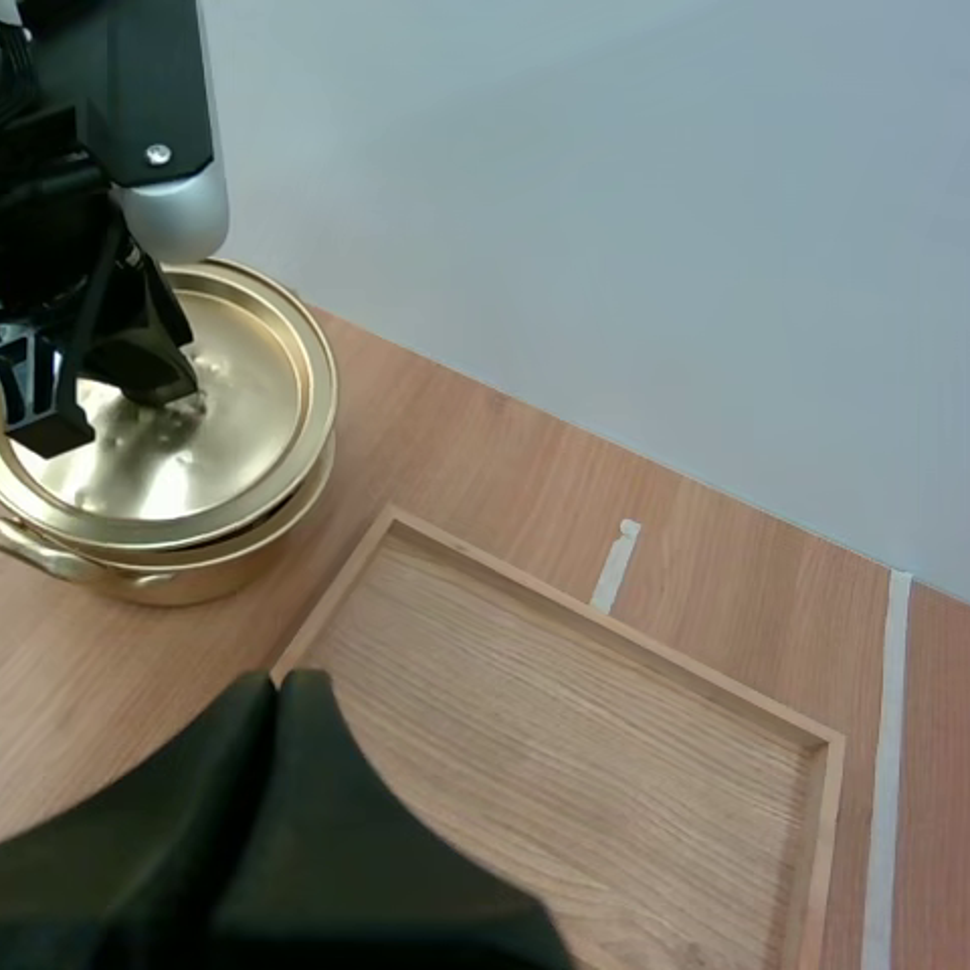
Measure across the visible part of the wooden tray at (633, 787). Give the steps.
Real size ~ 25.7 cm
Edges: (295, 637), (823, 906)
Size in the image = sqrt((823 - 295)**2 + (906 - 637)**2) = 593 px
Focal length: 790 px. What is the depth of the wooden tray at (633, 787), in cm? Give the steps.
Distance from the camera = focal length * real size / size in the image = 790 * 25.7 / 593 = 34.2 cm
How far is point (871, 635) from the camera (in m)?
0.45
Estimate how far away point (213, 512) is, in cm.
33.9
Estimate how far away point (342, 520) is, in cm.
45.3
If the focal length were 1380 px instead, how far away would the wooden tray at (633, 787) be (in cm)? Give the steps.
Distance from the camera = focal length * real size / size in the image = 1380 * 25.7 / 593 = 59.8 cm
